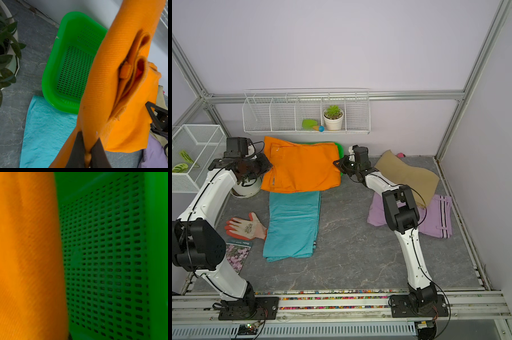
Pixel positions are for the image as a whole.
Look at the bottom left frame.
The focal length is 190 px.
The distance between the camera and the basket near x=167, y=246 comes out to 9 cm.
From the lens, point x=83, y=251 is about 26 cm away.
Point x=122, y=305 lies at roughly 21 cm from the camera.
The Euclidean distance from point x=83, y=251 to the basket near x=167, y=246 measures 17 cm.
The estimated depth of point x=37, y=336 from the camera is 7 cm.
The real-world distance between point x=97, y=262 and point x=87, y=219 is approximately 5 cm.
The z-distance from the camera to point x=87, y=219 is 25 cm.
